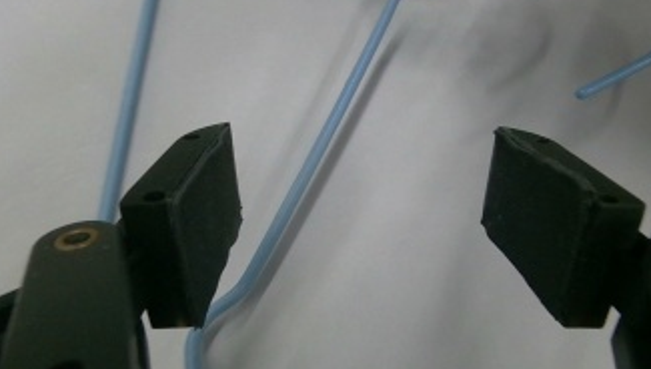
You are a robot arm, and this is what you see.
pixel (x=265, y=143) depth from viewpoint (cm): 16.6
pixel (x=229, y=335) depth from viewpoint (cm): 14.1
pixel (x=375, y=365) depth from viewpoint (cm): 14.4
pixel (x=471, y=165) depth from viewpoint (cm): 17.5
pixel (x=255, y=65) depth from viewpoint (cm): 17.7
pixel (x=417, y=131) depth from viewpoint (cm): 17.7
